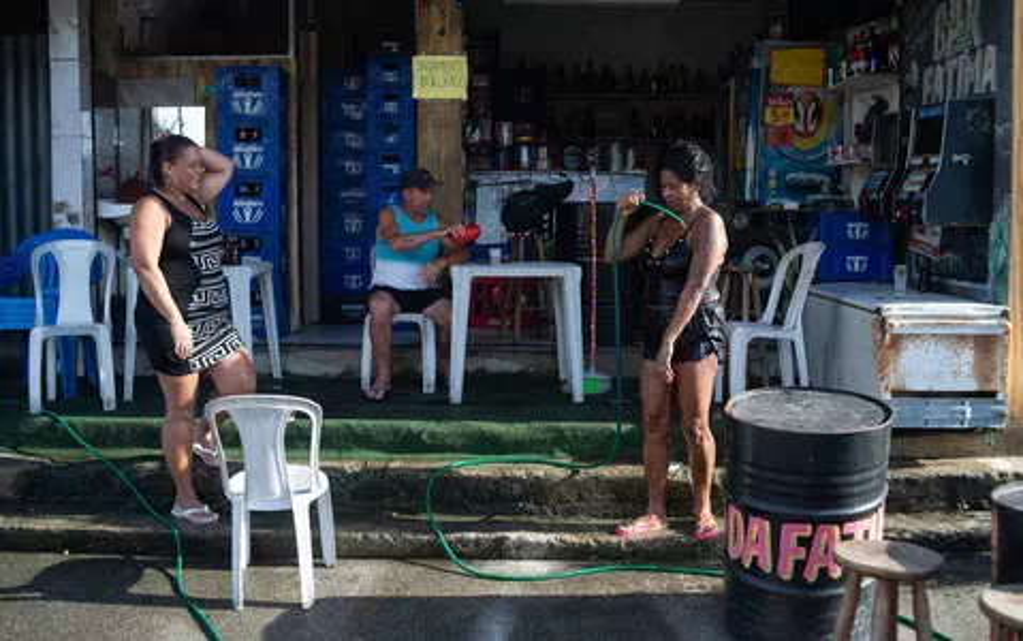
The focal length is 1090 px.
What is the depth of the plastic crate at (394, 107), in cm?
820.3
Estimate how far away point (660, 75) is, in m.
10.969
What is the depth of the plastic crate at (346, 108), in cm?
892.2
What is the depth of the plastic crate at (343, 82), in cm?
889.8
